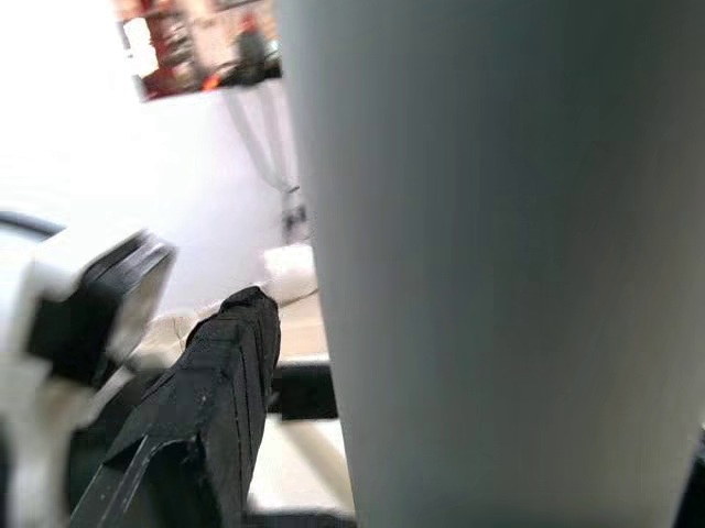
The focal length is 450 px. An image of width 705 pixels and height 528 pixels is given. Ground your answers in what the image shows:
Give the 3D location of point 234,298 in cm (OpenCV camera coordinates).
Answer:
(-2.7, 0.9, 10.1)

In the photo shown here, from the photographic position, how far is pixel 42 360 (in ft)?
0.38

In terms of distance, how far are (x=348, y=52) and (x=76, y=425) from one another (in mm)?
132

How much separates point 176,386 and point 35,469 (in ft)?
0.28

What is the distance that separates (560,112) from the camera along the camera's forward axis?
0.04 m

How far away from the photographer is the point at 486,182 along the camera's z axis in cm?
4.7

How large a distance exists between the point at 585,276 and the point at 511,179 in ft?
0.05

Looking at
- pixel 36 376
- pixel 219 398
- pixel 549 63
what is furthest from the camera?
pixel 36 376

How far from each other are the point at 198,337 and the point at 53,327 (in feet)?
0.19

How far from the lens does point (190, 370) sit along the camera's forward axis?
7.2cm

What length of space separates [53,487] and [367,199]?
0.13m

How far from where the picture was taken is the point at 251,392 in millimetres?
79

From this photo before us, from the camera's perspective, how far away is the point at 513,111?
0.04 m

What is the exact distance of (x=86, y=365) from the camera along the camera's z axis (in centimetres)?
12.1

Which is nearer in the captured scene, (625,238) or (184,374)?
(625,238)

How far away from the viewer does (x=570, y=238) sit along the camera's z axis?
4.9 cm

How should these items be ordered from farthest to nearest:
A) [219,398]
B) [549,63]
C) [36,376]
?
[36,376] → [219,398] → [549,63]

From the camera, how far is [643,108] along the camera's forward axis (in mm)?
44

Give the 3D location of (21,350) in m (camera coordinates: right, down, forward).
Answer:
(-0.083, 0.023, 0.111)

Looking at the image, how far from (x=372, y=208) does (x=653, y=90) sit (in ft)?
0.10

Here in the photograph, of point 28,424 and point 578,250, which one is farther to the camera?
point 28,424

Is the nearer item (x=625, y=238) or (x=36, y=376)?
(x=625, y=238)

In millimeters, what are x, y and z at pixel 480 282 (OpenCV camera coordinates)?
(15, 3, 52)
